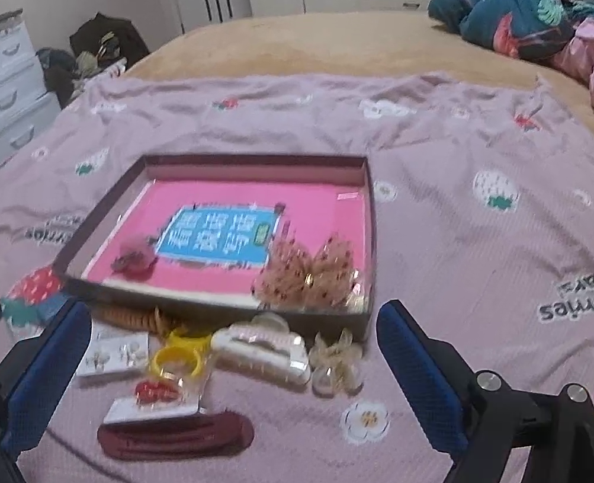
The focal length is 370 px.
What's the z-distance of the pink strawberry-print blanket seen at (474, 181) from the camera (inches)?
16.0 in.

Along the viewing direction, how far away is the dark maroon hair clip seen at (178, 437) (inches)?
8.6 in.

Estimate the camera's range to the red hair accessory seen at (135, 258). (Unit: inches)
13.1 in.

